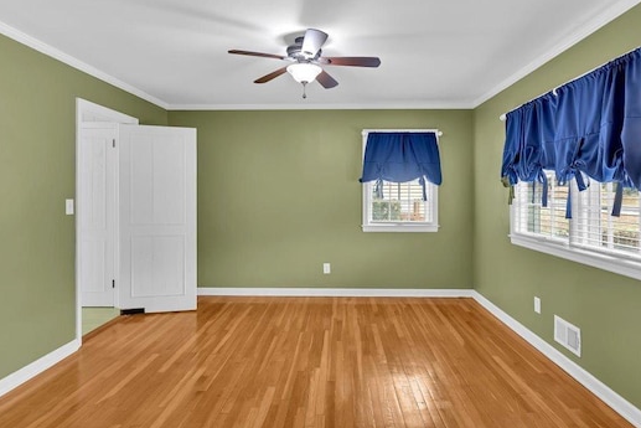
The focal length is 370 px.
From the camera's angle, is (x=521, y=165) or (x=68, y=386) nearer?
(x=68, y=386)

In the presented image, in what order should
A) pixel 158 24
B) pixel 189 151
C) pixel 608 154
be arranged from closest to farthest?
pixel 608 154, pixel 158 24, pixel 189 151

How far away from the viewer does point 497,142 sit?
4.07 meters

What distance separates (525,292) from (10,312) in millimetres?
4236

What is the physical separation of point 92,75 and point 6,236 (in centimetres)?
171

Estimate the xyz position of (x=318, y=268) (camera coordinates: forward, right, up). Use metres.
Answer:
(4.96, -0.03, -0.71)

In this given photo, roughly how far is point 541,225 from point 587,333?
103 centimetres

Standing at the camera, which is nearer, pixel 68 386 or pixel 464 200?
pixel 68 386

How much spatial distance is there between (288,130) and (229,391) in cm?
325

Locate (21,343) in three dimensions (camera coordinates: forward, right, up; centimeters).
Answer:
(289, -221, -95)

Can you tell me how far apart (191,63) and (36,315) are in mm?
2420

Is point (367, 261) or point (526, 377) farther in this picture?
point (367, 261)

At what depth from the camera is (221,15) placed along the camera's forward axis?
2468mm

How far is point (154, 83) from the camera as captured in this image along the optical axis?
4047mm

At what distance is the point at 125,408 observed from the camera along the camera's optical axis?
8.31 feet

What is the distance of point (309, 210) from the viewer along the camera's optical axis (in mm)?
4957

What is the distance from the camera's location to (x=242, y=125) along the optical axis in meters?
4.95

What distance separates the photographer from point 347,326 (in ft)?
12.7

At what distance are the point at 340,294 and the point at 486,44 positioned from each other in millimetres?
3349

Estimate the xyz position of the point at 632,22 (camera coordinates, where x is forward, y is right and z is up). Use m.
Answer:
(2.16, 1.91, 1.17)

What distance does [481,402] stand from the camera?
249cm

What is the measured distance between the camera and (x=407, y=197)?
4910 mm

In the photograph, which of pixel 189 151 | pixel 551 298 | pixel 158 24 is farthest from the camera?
pixel 189 151
